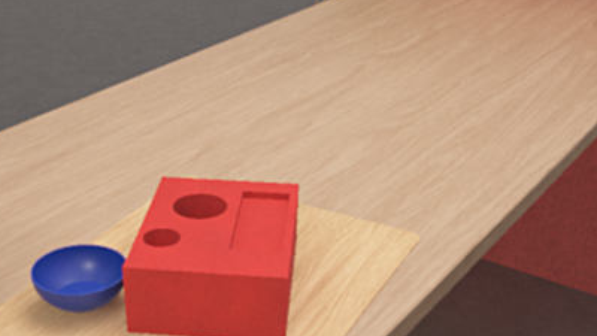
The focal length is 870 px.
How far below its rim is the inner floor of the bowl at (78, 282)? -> 3 cm
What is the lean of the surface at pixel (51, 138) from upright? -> 90°
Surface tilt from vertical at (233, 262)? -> 90°
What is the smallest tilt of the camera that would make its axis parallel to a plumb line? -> 65°
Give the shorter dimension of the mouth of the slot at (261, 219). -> 5 cm
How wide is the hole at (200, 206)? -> 5 cm
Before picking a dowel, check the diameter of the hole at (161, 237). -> 3 cm
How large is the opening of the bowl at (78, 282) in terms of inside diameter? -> 8 cm
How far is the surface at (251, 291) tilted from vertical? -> 0°
